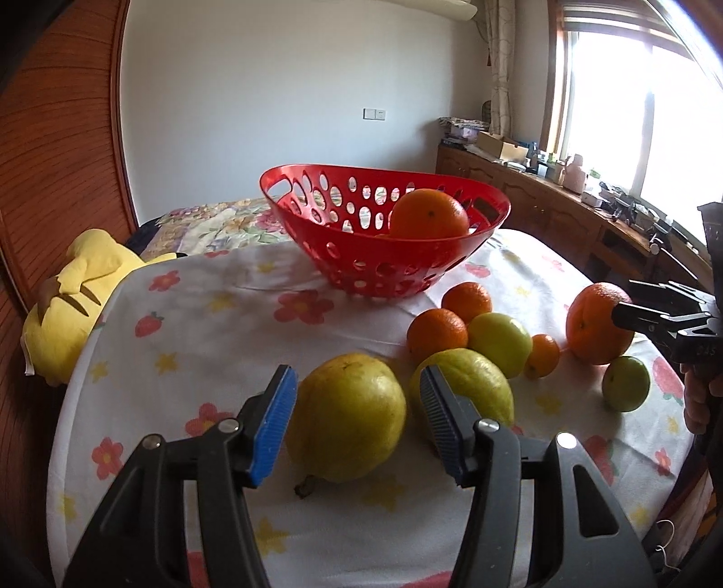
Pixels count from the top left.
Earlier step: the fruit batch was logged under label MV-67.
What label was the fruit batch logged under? The fruit batch was logged under label MV-67.
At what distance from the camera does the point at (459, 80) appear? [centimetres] 161.2 centimeters
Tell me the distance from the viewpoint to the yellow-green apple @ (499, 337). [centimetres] 17.1 centimeters
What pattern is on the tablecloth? It has red flowers, strawberries and yellow stars on white.
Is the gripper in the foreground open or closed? The gripper is open, with its two fingers apart.
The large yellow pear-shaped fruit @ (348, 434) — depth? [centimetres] 10.9 centimeters
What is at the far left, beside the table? It is a yellow, soft-looking plush object.
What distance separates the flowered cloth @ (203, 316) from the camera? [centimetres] 22.8 centimeters
